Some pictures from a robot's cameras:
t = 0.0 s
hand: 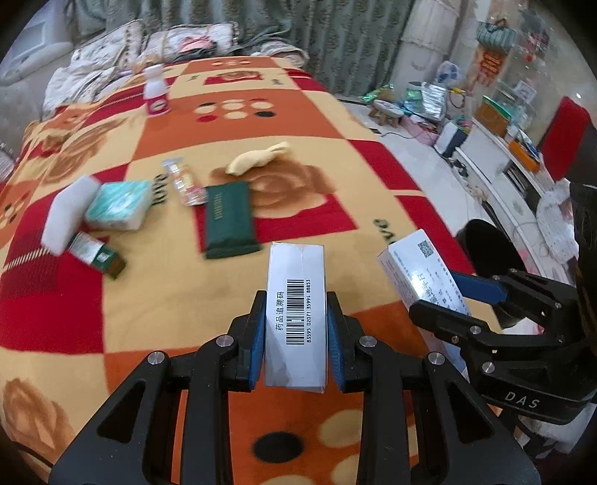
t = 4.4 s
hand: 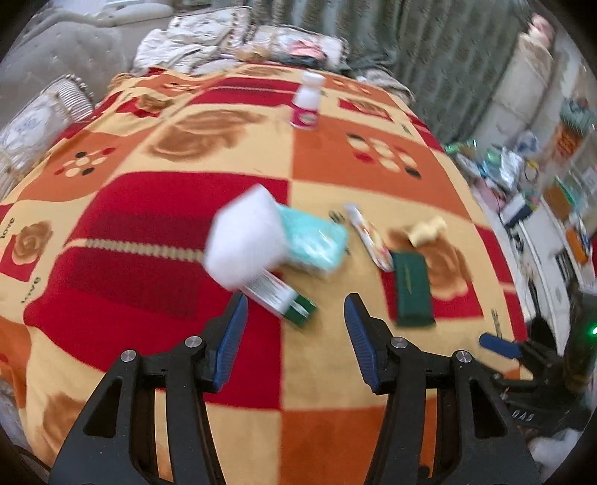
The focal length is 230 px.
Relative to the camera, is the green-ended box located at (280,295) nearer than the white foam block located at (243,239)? No.
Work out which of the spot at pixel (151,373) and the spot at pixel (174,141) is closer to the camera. The spot at pixel (151,373).
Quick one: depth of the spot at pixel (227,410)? Around 13.2 cm.
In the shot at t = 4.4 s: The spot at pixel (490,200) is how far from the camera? Around 136.5 cm.
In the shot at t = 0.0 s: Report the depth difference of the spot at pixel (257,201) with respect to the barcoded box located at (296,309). Around 13.8 cm.
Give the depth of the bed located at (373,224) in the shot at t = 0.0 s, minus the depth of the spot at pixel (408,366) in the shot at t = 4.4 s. 17.7 cm.
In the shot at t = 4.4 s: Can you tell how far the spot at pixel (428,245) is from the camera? Around 26.7 cm.
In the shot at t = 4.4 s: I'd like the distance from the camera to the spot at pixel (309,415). Around 14.0 cm.
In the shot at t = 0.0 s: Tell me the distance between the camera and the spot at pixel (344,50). Around 150.4 cm.
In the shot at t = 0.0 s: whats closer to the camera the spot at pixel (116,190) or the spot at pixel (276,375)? The spot at pixel (276,375).
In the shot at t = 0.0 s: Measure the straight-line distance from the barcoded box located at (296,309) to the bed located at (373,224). Around 17.4 cm.
